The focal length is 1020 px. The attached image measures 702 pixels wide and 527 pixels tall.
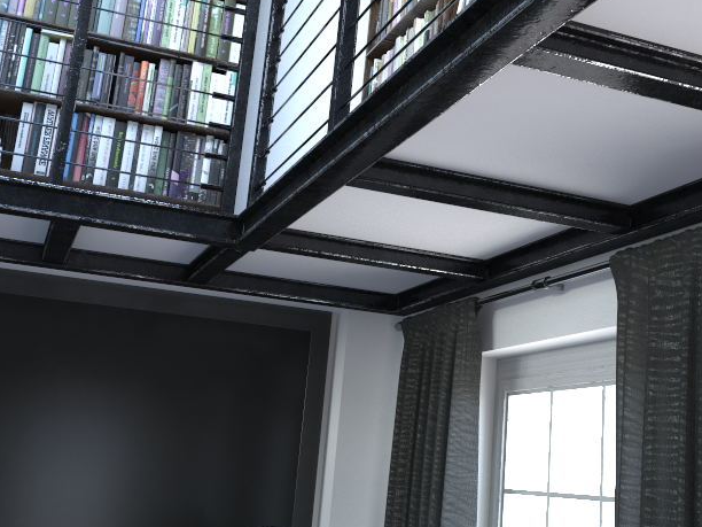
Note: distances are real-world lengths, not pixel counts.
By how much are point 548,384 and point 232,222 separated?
1.17 m

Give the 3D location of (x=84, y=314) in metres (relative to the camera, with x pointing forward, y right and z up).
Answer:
(4.10, -1.04, -0.19)

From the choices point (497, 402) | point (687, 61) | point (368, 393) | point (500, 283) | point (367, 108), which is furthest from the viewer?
point (368, 393)

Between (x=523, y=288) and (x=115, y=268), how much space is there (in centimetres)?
166

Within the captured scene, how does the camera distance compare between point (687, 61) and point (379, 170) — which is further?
point (379, 170)

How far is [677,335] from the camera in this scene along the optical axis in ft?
7.89

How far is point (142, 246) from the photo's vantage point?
3.79 metres

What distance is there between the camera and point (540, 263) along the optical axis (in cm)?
314

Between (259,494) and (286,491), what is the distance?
0.11 metres

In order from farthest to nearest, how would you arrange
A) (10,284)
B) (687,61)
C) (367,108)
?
(10,284)
(367,108)
(687,61)

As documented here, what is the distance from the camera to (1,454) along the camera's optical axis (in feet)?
12.9

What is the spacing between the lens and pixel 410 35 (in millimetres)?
4080

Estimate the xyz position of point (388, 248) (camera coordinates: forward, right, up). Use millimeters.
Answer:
(3417, 126, 50)

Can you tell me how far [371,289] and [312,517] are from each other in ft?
3.13

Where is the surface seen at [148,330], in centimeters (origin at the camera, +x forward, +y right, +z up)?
(417, -80, -26)

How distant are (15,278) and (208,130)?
0.93m

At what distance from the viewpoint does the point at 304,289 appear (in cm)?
423

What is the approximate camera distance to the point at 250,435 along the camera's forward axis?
4.24 m

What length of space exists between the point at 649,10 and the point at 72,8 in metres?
2.81

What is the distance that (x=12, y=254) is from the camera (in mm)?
3894

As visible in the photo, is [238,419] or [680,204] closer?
[680,204]

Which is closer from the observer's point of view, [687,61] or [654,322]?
[687,61]

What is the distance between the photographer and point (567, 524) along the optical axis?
3199mm
